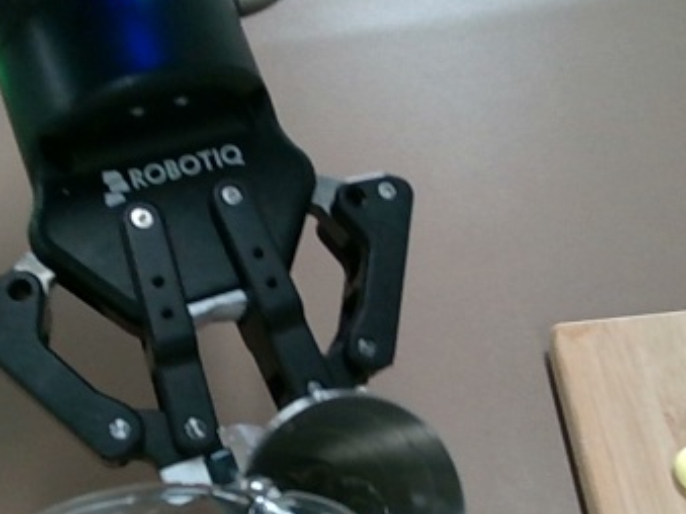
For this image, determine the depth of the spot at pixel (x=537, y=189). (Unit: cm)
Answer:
44.8 cm.
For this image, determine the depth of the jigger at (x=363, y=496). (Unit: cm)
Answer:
17.1 cm.
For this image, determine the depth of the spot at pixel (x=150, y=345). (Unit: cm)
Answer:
18.6 cm.
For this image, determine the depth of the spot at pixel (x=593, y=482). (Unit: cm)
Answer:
31.0 cm.
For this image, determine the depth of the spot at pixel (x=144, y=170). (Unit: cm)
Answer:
20.2 cm.
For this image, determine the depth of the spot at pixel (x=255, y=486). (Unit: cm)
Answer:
16.2 cm.
